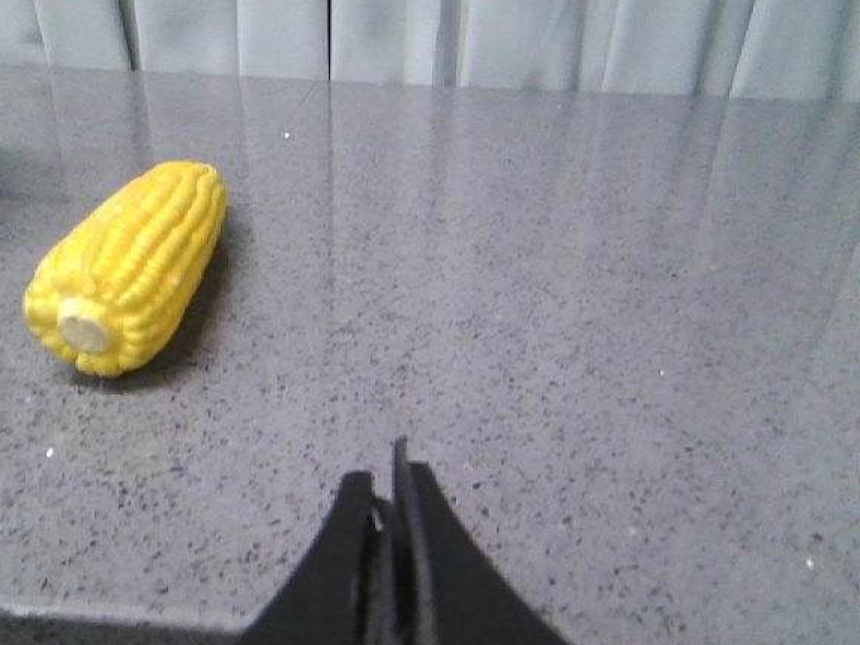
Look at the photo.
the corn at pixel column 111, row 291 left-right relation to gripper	left
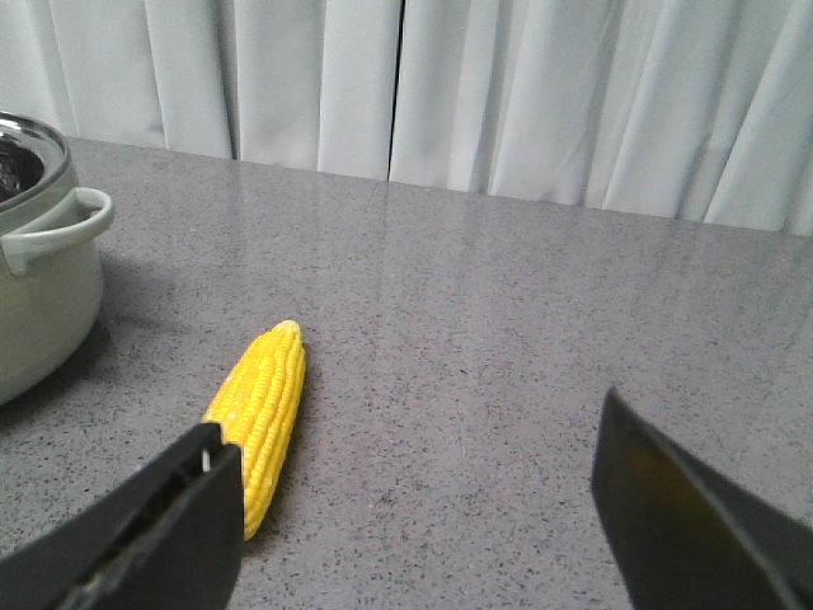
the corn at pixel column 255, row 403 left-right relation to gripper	left
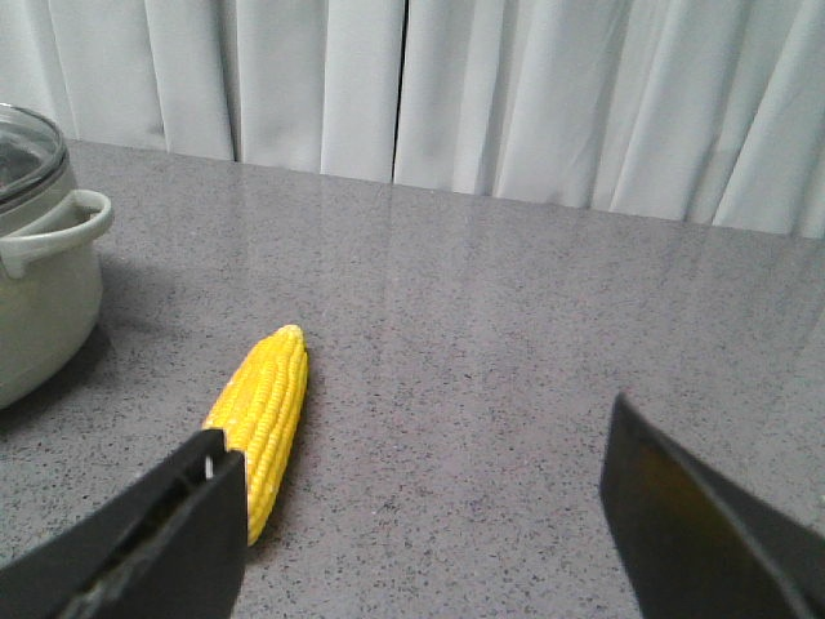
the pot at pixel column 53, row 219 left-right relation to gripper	left
